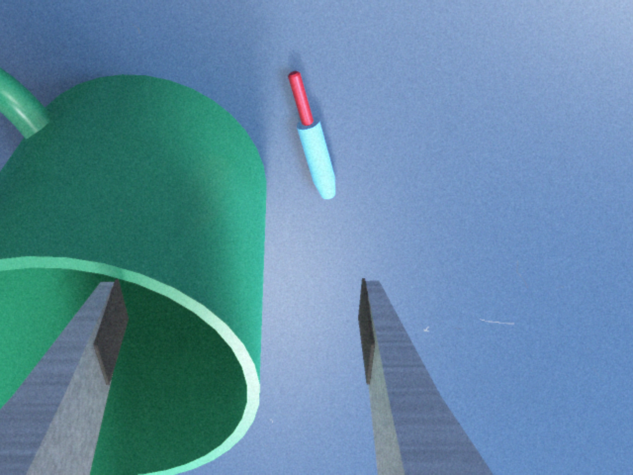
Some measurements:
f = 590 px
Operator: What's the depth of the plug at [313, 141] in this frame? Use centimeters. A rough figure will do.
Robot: Estimated at 19 centimeters.
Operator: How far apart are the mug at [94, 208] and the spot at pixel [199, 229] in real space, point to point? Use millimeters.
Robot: About 25 millimeters.
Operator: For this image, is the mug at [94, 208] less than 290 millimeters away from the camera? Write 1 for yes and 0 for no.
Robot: 1
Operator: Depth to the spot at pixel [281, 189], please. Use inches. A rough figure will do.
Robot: Estimated at 8 inches.
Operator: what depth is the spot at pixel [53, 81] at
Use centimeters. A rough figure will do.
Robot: 18 centimeters from the camera.
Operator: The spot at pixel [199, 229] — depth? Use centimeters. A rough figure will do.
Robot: 14 centimeters from the camera.
